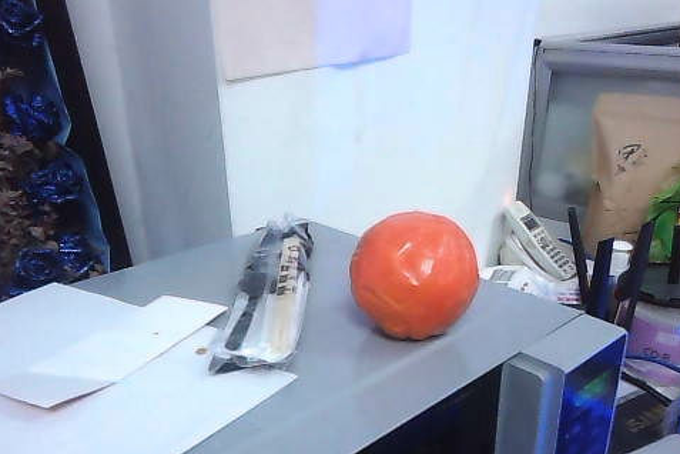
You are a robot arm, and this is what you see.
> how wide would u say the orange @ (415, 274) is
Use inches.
2.9 inches
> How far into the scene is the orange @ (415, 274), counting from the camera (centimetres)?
35.1 centimetres
